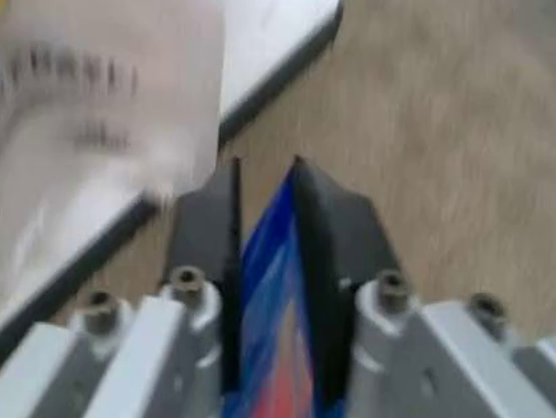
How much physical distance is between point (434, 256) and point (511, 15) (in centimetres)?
42.9

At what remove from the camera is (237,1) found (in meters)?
0.413

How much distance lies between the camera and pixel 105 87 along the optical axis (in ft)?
0.844

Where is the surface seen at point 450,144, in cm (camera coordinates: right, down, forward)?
(26.4, -7.5, 68.8)

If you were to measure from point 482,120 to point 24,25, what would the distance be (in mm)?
682

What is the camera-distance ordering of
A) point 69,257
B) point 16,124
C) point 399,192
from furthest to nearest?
point 399,192 → point 69,257 → point 16,124

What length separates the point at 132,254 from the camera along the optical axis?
1.716ft

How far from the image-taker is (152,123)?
288 mm

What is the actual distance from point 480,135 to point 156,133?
1.885 ft

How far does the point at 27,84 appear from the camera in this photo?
24.2 centimetres

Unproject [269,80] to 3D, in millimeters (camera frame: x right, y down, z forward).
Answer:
(-12, -133, 591)

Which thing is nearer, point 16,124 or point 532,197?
point 16,124

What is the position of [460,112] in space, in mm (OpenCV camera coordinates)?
(291, -116, 714)

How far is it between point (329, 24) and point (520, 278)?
38.0 centimetres

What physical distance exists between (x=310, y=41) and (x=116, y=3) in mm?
463

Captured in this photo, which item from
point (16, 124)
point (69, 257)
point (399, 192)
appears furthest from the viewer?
point (399, 192)

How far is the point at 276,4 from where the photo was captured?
1.575 ft

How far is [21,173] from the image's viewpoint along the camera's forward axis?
0.913 ft

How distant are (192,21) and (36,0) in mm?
79

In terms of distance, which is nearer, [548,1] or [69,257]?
[69,257]

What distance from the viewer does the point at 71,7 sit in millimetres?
207

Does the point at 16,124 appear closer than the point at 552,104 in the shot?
Yes

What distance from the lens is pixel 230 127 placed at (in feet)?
1.898
